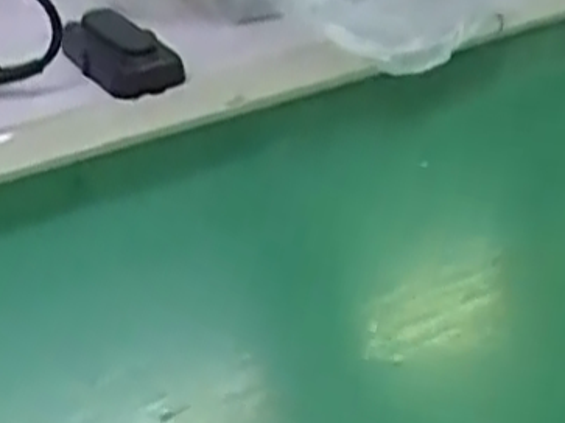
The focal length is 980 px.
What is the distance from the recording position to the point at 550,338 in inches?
37.48

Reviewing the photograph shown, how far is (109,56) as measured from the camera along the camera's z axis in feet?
2.103

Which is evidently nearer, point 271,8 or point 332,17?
point 332,17

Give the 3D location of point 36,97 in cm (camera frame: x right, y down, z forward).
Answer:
(-15.4, -7.2, 60.5)

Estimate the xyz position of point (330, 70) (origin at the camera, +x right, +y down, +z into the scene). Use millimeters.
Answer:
(28, -82, 580)

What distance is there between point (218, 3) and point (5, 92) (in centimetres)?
20.7

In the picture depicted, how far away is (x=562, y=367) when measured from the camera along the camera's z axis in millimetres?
989

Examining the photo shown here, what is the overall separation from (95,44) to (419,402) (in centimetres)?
54.0

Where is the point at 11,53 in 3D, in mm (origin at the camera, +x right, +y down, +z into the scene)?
(-181, -106, 648)

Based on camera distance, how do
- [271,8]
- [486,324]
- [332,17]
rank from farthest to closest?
1. [486,324]
2. [271,8]
3. [332,17]

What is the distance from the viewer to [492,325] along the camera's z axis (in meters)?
0.924

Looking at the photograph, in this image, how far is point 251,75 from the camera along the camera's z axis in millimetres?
620

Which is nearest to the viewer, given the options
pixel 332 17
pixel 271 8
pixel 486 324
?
pixel 332 17

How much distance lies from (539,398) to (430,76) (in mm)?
546

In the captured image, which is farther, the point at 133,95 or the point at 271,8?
the point at 271,8

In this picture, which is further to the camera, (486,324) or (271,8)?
(486,324)

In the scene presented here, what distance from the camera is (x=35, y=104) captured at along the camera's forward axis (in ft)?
1.988

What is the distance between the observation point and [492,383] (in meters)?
0.999

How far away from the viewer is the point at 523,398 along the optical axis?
102.5 centimetres

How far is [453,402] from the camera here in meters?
1.016

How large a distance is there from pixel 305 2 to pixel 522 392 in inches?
21.59

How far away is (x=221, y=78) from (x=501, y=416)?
56.9 centimetres

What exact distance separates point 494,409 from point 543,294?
18.1 cm
